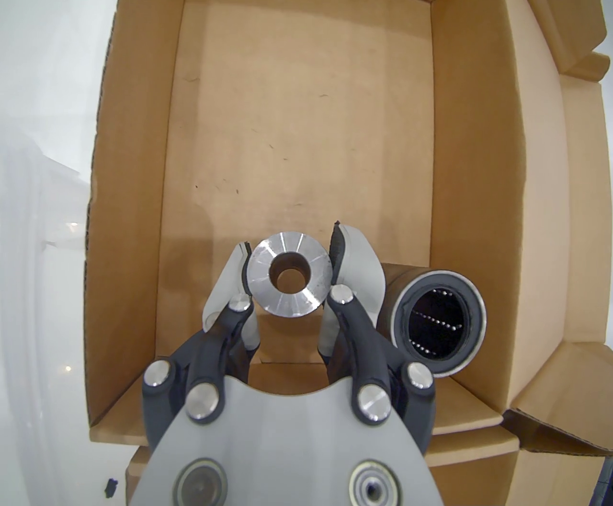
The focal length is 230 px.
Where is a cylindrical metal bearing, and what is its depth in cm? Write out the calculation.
Position in the image: (262, 271)
Edges: (289, 231), (289, 317)
Span in pixels = 317 - 231 = 86 px
Actual span ≈ 4.2 cm
Depth = focal length × actual span / span in pixels = 230 × 4.2 / 86 = 11.2 cm
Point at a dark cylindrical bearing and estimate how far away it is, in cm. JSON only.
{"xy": [433, 313], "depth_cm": 11.7}
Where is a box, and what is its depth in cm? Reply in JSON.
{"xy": [435, 129], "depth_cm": 17.8}
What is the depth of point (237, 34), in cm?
16.2
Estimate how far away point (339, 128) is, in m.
0.171
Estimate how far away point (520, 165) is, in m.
0.118
